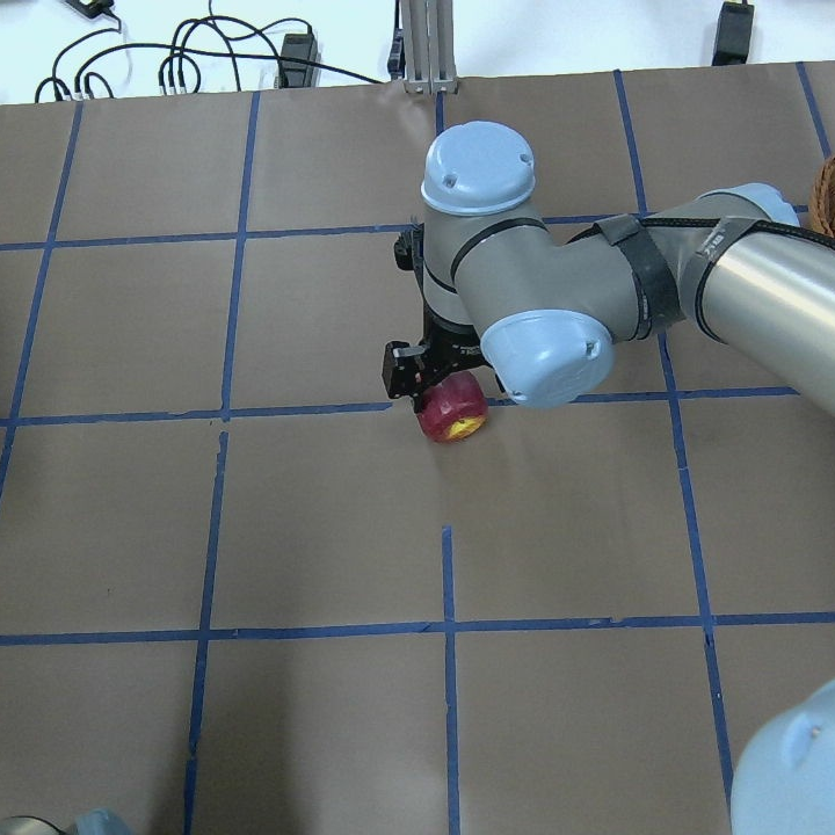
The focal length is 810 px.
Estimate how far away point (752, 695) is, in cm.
74.6
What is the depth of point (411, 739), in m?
0.75
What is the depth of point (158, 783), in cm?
74.3
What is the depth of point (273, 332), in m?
0.94
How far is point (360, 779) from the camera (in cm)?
73.4
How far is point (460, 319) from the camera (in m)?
0.65
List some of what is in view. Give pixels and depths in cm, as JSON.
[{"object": "aluminium frame post", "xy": [427, 26], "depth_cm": 97.4}, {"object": "black power adapter", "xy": [733, 36], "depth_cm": 115.6}]
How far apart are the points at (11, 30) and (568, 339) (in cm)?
123.2
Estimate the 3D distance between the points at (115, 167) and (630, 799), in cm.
94.0
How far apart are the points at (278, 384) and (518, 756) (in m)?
0.46
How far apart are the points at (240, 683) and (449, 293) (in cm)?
42.6
